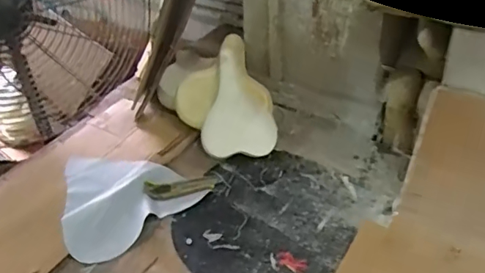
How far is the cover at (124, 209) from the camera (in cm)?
97.8
